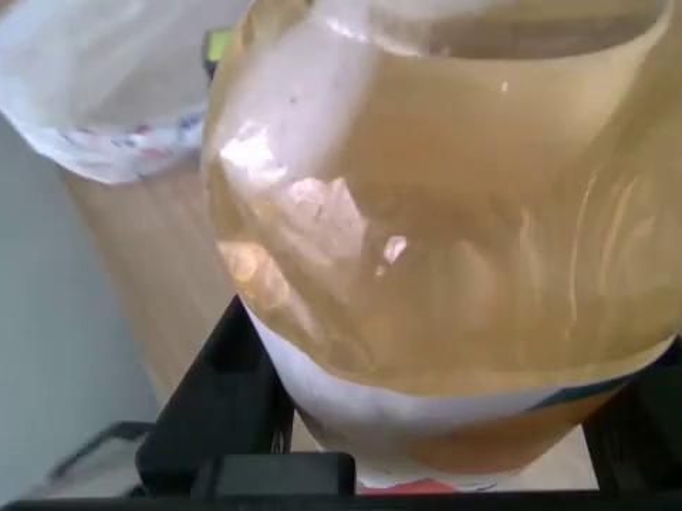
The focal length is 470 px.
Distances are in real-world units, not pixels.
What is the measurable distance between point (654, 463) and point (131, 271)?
43.7cm

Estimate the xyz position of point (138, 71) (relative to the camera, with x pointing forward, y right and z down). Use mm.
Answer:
(534, -223, -205)

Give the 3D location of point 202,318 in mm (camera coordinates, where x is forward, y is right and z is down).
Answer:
(399, -115, 53)

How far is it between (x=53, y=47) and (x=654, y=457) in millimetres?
556

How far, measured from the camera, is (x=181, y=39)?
0.549m

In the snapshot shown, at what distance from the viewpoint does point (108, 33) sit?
1.612 feet

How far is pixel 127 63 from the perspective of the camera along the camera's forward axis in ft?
1.704

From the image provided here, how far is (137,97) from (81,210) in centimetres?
15.2

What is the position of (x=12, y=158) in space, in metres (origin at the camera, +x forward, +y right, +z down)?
(1.609, -1.072, -0.320)

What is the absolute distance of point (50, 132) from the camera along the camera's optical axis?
46.4cm

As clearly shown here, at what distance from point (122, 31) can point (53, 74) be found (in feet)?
0.279

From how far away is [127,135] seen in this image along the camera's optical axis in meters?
0.509

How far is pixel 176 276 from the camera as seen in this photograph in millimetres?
425

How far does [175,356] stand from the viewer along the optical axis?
384 millimetres

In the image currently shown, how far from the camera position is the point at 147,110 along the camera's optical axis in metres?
0.542

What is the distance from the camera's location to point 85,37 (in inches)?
18.77

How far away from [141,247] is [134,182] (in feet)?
0.272
